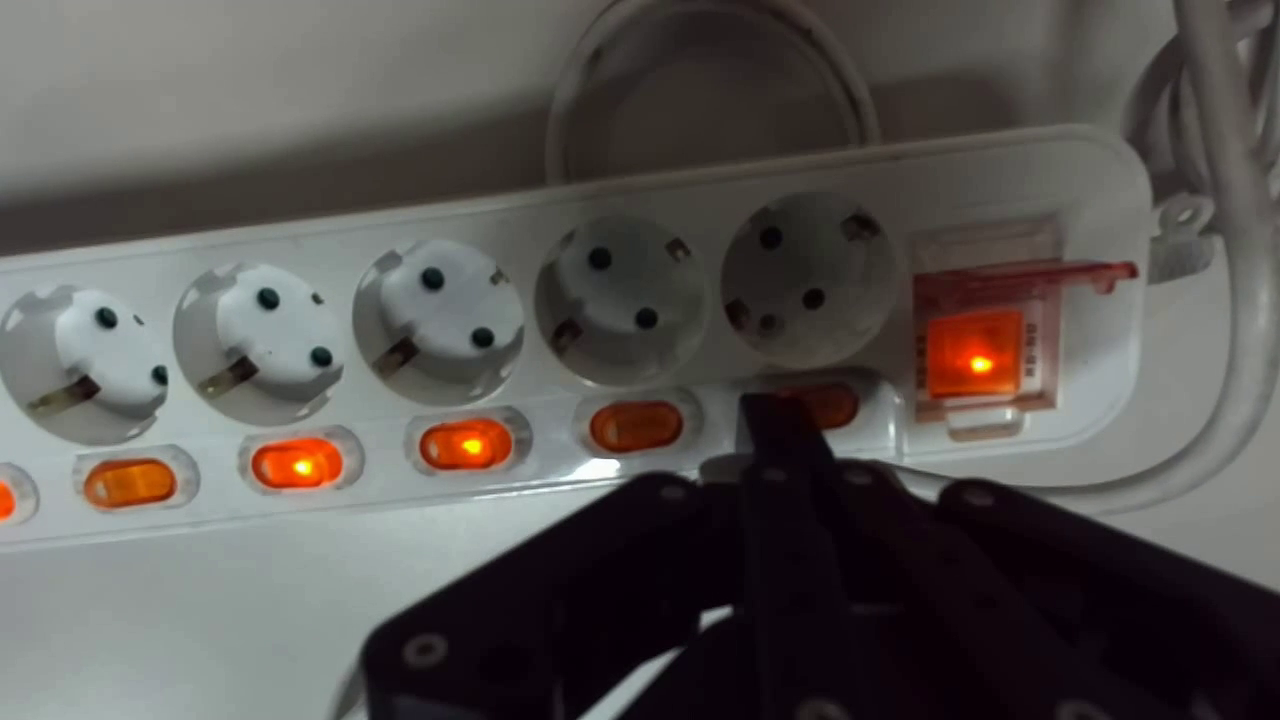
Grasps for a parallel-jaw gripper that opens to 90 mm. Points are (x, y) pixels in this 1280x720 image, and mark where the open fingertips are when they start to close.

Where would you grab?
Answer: [[1016, 220], [1081, 329]]

